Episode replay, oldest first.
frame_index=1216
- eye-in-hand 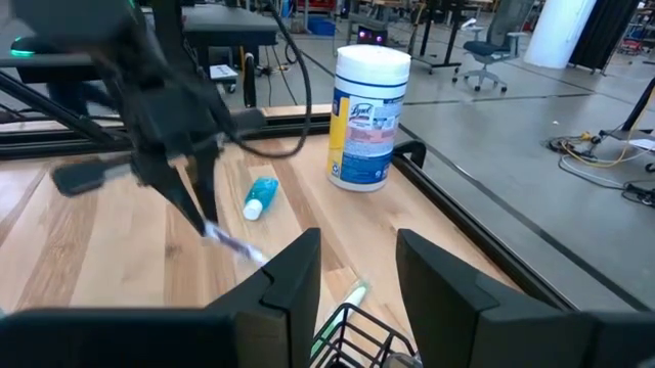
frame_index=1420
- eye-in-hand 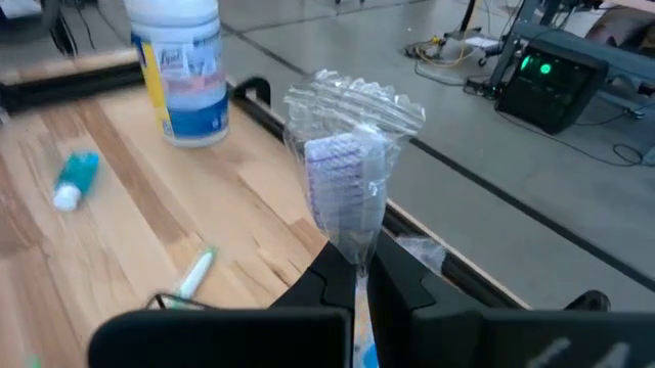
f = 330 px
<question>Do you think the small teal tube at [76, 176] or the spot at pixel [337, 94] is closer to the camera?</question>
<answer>The spot at pixel [337, 94]</answer>
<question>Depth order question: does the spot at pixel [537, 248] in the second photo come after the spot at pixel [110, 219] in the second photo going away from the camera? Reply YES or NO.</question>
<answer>YES</answer>
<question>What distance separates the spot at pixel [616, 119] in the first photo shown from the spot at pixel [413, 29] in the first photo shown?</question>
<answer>3.02 metres</answer>
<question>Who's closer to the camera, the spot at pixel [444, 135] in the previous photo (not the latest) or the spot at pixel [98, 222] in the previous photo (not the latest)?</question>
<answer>The spot at pixel [98, 222] in the previous photo (not the latest)</answer>
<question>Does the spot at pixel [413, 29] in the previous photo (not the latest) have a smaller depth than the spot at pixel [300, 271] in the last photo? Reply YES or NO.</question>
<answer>NO</answer>
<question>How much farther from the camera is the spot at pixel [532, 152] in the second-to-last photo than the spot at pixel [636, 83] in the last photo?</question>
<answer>0.48 metres</answer>
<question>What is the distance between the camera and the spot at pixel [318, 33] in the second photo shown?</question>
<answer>3.45 metres</answer>
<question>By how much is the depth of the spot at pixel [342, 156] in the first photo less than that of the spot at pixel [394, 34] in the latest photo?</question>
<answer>3.13 metres</answer>
